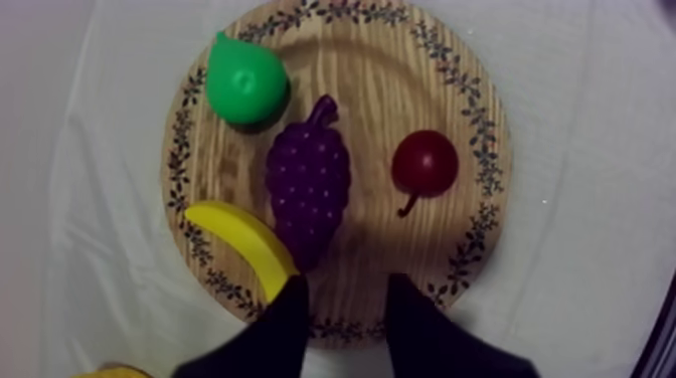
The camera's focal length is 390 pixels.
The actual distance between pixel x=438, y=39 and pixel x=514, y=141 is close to 10.8 centimeters.
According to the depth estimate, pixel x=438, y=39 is 30.5 centimeters from the camera.
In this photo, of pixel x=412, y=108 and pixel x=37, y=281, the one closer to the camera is pixel x=412, y=108.
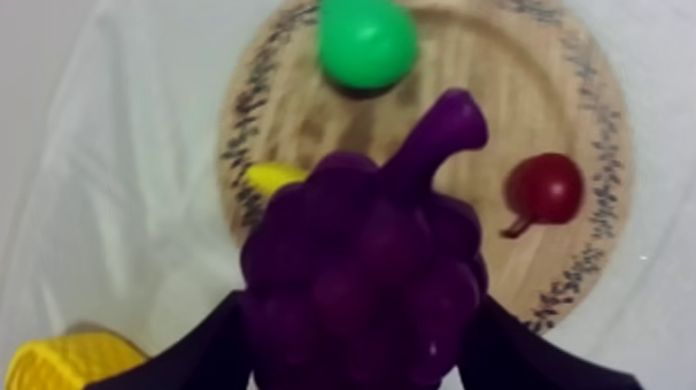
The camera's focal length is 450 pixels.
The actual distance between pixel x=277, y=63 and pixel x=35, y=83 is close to 26.2 centimeters.
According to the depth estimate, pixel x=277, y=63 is 34.6 centimeters from the camera.
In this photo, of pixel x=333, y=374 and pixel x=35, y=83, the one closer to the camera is pixel x=333, y=374.
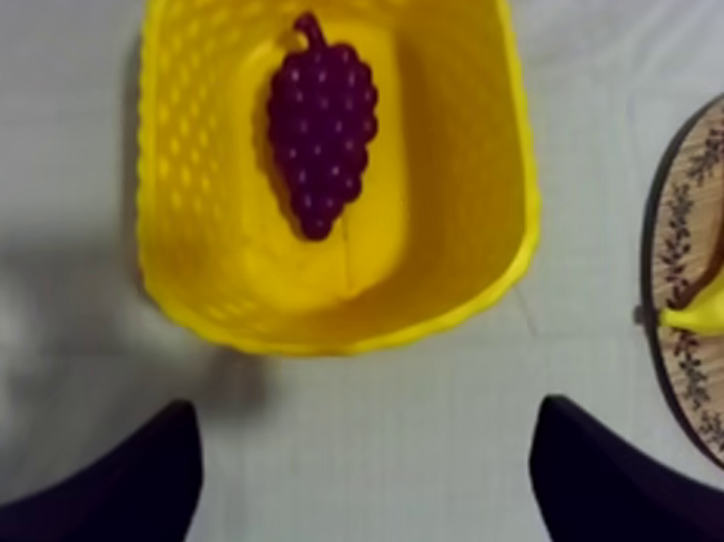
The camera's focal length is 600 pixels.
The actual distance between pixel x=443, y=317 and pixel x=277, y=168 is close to 14.5 centimeters.
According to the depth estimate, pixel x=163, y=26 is 27.3 centimeters from the camera.
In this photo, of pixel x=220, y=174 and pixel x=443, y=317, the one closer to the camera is pixel x=443, y=317.
